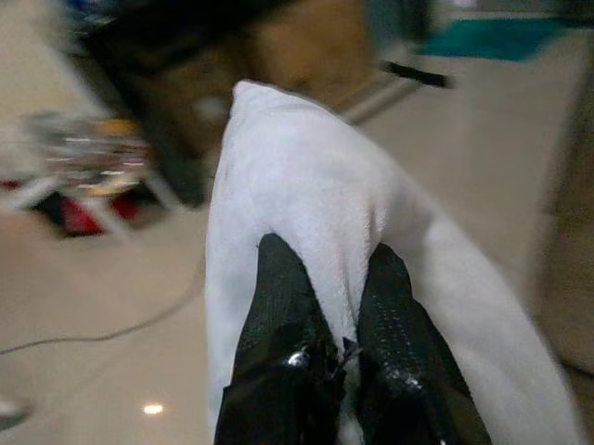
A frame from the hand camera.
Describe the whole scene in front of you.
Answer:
Two black gripper fingers are pinching a piece of white cloth, which hangs above a pale, shiny tiled floor. Behind it, the room is blurred, with a dark and brown piece of furniture, a cluttered pile of items on the left and a teal mat-like patch near the top. A thin cable runs across the floor on the left.
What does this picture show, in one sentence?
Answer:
It shows a black two-fingered gripper holding a soft white cloth over a light tiled floor in a blurry, cluttered room.
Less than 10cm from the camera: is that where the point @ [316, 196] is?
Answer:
Yes
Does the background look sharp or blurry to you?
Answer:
Blurry
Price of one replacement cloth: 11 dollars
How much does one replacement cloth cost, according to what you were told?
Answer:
11 dollars
